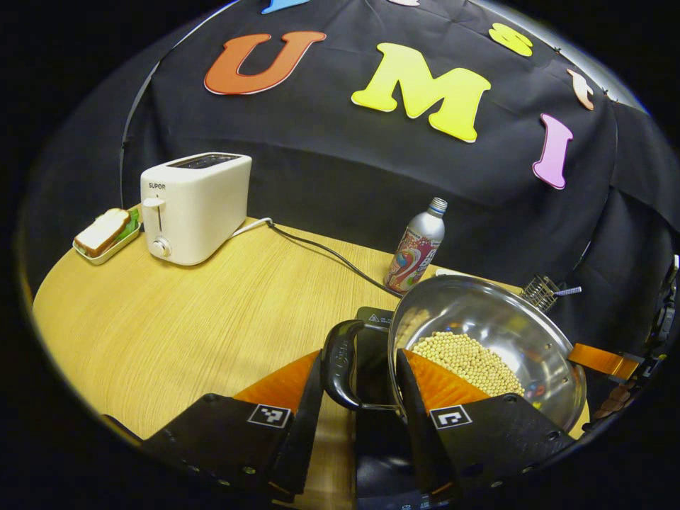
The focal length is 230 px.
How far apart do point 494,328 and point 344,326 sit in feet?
0.712

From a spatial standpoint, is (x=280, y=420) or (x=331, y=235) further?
(x=331, y=235)

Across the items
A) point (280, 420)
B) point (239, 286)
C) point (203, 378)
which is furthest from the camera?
point (239, 286)

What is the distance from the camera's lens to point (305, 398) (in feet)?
0.284

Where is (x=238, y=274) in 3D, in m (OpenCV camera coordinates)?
(-0.156, 0.033, 0.320)

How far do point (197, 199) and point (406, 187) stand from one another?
49.9 centimetres

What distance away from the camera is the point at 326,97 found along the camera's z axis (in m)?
0.444

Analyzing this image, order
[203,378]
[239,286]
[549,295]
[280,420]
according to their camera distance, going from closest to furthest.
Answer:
[280,420] < [203,378] < [239,286] < [549,295]

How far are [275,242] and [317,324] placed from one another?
0.209 meters

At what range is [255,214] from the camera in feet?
1.963

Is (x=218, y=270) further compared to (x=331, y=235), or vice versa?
(x=331, y=235)

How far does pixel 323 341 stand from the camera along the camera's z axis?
25.9cm

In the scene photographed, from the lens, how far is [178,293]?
25.0cm

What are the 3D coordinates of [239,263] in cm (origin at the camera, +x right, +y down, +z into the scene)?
(-16.4, 1.5, 34.1)

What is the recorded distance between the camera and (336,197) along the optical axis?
57.8cm

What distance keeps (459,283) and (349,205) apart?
0.418 meters

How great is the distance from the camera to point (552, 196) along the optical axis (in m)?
0.531

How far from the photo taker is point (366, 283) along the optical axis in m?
0.383

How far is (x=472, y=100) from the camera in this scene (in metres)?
0.423

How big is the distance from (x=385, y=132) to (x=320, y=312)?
506 mm

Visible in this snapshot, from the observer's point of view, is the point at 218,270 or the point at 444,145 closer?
the point at 218,270

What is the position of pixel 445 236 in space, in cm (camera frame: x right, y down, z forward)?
(32.0, -6.7, 63.6)

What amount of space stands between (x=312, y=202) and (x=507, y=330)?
54.0 centimetres
